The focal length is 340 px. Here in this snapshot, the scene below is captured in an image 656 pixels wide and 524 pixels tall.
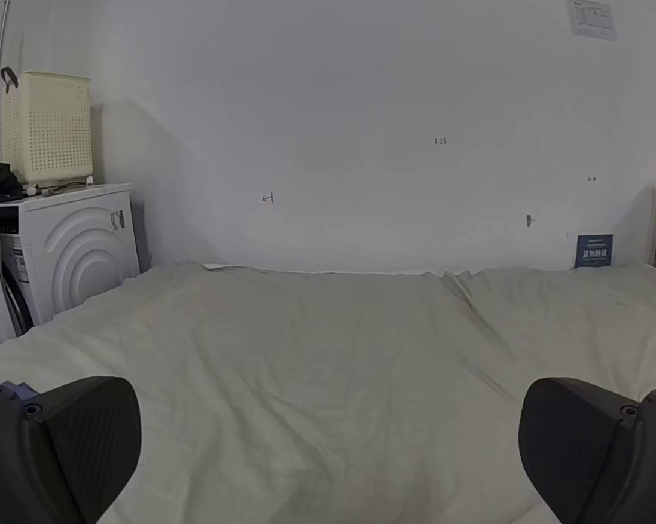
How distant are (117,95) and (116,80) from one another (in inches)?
3.00

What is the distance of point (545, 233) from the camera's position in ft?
3.623

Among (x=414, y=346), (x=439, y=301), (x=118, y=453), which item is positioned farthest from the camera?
(x=439, y=301)

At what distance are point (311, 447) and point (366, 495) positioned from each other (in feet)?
0.370

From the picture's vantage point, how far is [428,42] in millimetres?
989

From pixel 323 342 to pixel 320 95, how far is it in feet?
2.833

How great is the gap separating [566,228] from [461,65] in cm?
71.8

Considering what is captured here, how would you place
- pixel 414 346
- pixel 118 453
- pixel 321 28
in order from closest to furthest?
pixel 118 453, pixel 414 346, pixel 321 28

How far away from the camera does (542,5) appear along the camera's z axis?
0.843 m

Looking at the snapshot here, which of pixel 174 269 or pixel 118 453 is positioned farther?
pixel 174 269

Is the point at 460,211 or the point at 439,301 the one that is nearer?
the point at 439,301

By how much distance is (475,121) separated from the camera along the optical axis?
3.427 ft

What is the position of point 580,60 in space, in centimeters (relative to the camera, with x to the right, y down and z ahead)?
(95.5, -70.8, 87.9)

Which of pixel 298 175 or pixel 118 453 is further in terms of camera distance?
pixel 298 175

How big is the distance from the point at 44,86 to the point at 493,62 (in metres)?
1.727

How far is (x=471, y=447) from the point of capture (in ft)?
1.403

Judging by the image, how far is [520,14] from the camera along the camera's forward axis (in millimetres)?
877

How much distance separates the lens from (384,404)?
538 mm

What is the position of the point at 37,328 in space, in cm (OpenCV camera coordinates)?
(-77.7, 21.4, 69.9)

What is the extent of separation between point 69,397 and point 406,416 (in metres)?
0.528

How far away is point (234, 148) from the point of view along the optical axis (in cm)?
124.4

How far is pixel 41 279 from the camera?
2.755ft

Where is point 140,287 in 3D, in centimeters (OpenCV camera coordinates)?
(-61.6, 10.1, 102.3)
